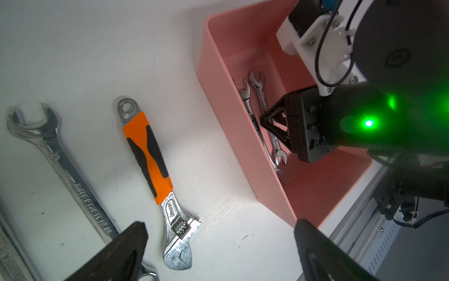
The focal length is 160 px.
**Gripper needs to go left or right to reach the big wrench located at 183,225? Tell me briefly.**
Left, that's it.

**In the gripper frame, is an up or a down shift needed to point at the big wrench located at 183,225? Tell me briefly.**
Move the gripper down.

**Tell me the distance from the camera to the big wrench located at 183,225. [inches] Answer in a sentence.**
The camera is 7.5 inches from the big wrench located at 183,225.

